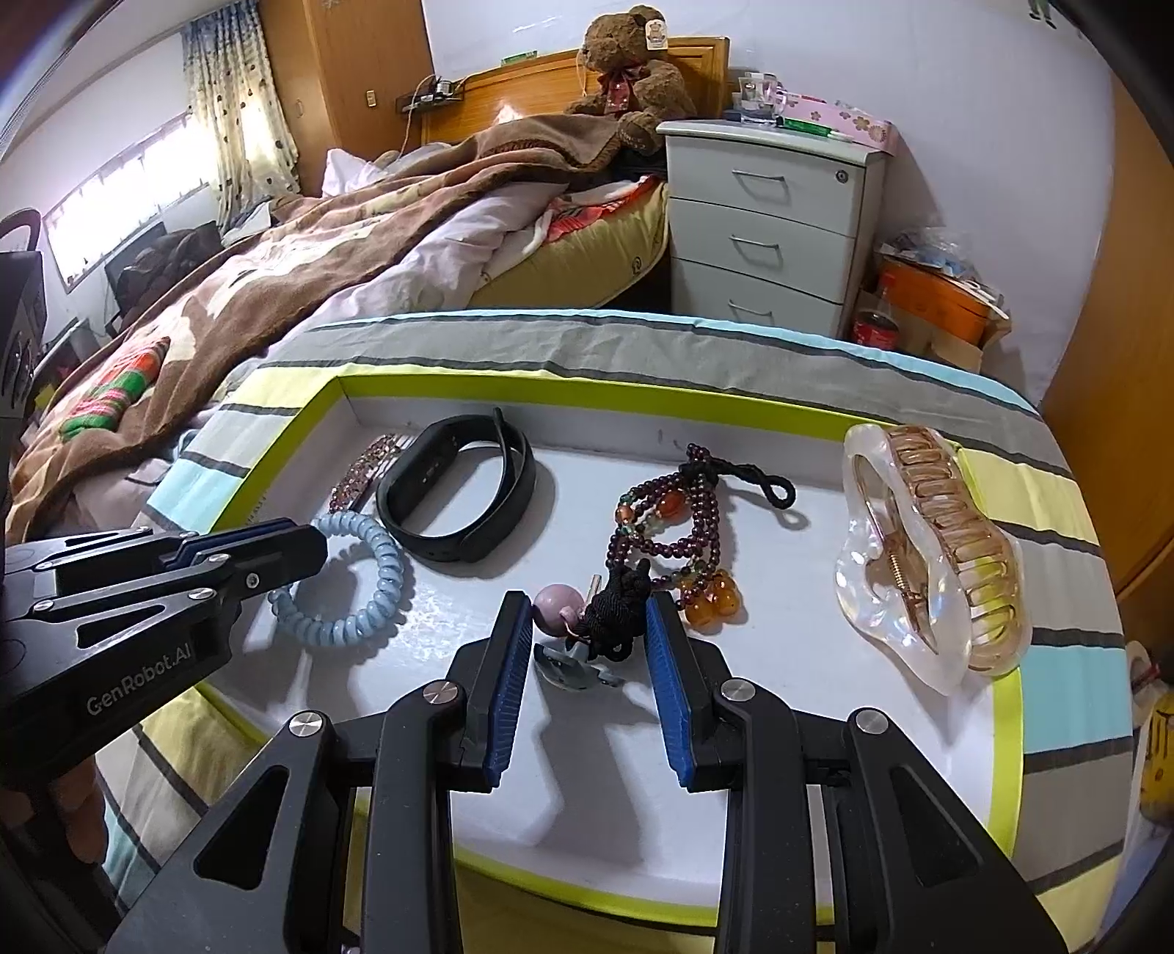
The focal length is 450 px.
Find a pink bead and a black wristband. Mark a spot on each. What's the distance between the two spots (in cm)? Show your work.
Pink bead: at (556, 601), depth ~ 12.0 cm
Black wristband: at (434, 452), depth ~ 17.1 cm
Gap in the image plane ~ 6.9 cm
Depth gap = 17.1 - 12.0 = 5.1 cm
Total distance = sqrt(gap in the image plane**2 + depth gap**2) = sqrt(6.9**2 + 5.1**2) = 8.6 cm
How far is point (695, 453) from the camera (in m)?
0.16
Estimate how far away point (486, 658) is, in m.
0.08
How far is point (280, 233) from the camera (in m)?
1.09
